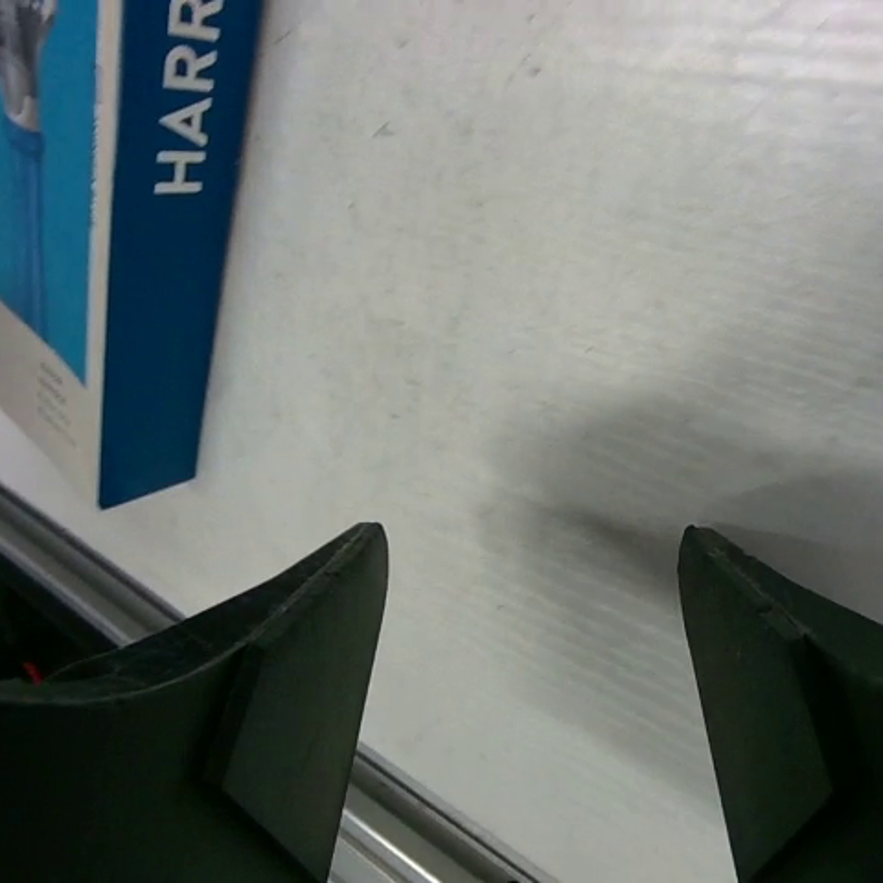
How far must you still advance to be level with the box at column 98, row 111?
Around 87 millimetres to go.
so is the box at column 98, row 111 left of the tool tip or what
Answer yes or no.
yes
